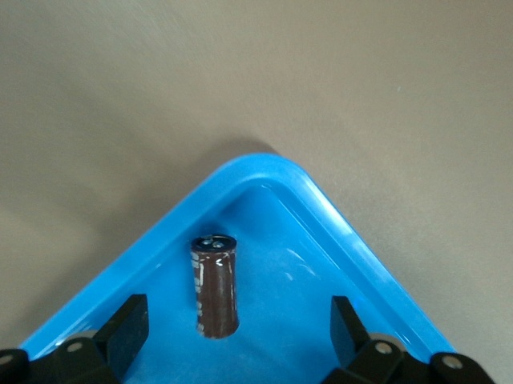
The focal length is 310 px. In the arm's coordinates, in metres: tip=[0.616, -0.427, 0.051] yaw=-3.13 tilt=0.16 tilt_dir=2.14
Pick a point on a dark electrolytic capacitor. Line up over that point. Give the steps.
Dark electrolytic capacitor: at (215, 285)
Going straight down, the gripper lands at: (238, 287)
Gap right in the picture ≈ -0.013 m
Gap up in the picture ≈ 0.006 m
Picture right, in the arm's axes = (cos(yaw), sin(yaw)) = (cos(-3.13), sin(-3.13)) = (-1.000, -0.012)
Picture up, in the arm's axes = (-sin(yaw), cos(yaw)) = (0.012, -1.000)
Move = gap right × picture right + gap up × picture up = -0.013 × (-1.000, -0.012) + 0.006 × (0.012, -1.000) = (0.013, -0.006) m
Goal = tip + move = (0.616, -0.427) + (0.013, -0.006) = (0.629, -0.433) m
Distance to move = √(0.013² + (-0.006)²) = 0.014 m
Lined up to begin with (within 0.02 m)? 0.014 < 0.02, so yes
